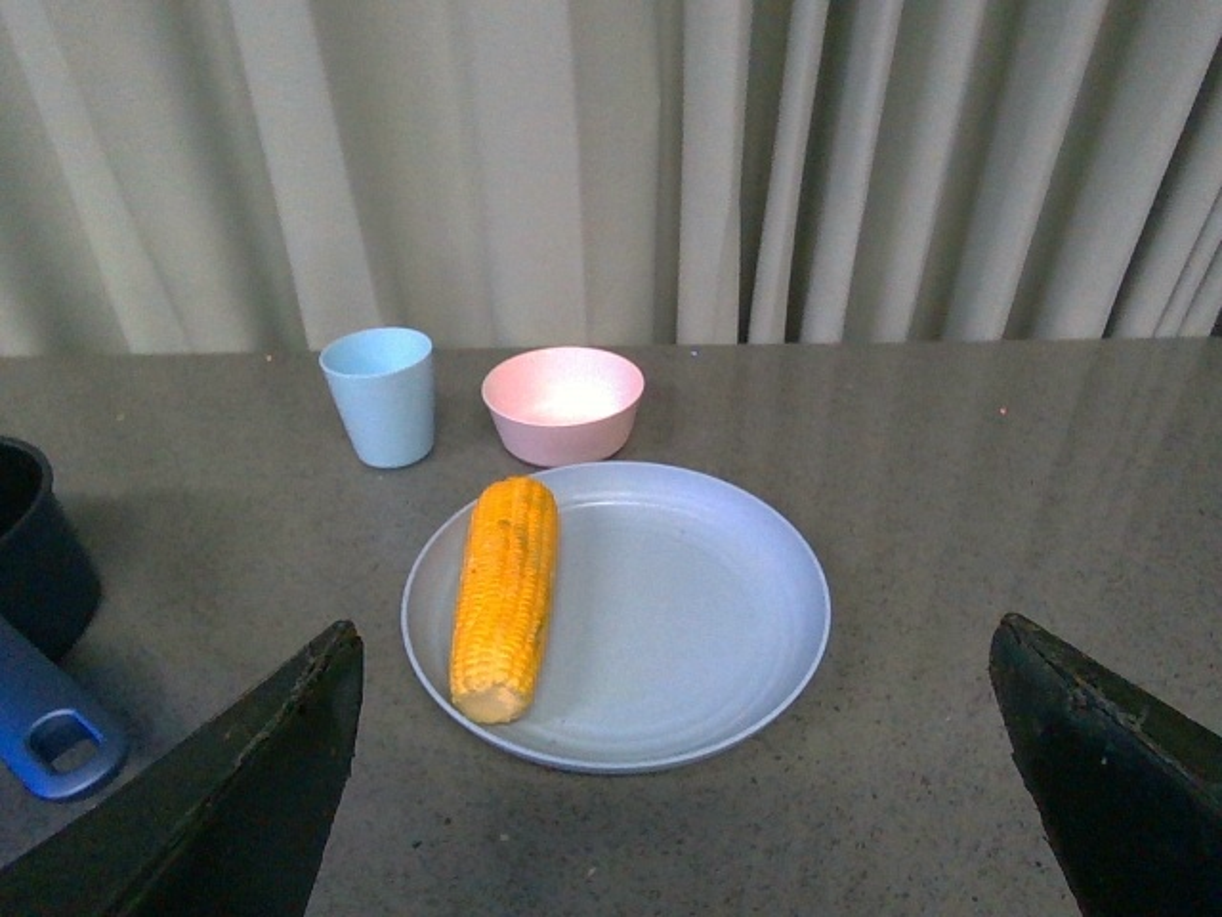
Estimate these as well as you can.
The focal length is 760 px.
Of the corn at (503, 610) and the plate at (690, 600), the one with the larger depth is the plate.
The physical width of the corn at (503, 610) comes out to four centimetres.
